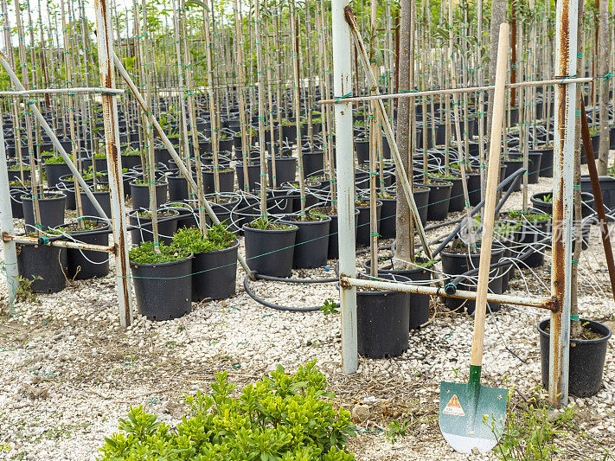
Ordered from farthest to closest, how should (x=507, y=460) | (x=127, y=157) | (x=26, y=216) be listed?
(x=127, y=157) → (x=26, y=216) → (x=507, y=460)

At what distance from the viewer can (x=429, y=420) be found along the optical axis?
287 centimetres

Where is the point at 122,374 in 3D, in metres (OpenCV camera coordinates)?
(-1.05, 0.82, 3.57)

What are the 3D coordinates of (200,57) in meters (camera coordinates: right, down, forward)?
(-2.79, -4.50, 16.32)

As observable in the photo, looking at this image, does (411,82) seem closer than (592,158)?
No

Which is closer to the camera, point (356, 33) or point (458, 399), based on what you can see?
point (458, 399)

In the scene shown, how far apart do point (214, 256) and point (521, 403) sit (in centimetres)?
241

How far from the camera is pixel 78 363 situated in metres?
3.73

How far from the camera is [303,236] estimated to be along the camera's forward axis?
17.7 ft

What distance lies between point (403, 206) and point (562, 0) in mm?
1621

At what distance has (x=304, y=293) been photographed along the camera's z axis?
4.80 metres

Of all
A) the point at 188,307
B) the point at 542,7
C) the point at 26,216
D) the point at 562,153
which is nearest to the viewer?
the point at 562,153

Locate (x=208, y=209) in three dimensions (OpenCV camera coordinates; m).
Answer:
(-0.74, -0.15, 4.64)

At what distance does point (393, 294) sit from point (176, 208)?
323 centimetres

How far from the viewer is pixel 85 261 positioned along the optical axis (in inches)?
203

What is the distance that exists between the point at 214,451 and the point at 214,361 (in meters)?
1.98

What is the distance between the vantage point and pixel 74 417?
3.08 meters

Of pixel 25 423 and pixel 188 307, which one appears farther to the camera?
pixel 188 307

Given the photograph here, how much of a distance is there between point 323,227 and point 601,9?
13.0ft

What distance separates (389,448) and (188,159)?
11.0ft

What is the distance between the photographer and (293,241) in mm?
5222

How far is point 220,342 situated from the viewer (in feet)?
13.1

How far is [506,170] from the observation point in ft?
26.6
